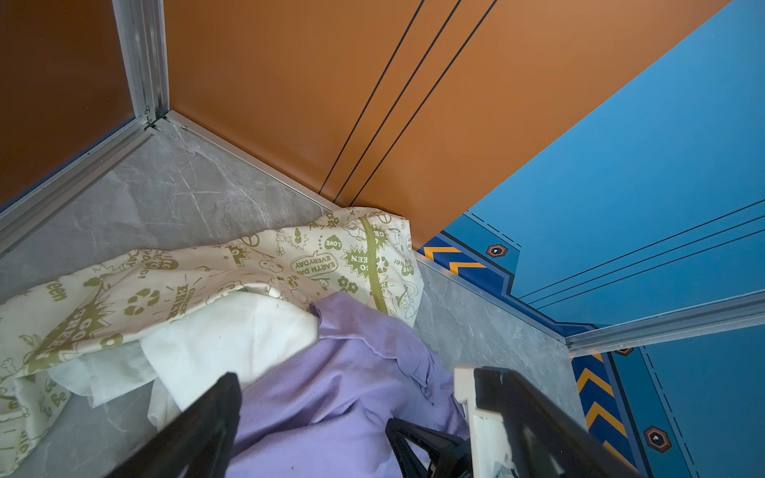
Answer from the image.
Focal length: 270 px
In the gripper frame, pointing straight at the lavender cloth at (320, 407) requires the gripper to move down.
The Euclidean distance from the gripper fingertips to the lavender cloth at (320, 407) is 19.6 centimetres.
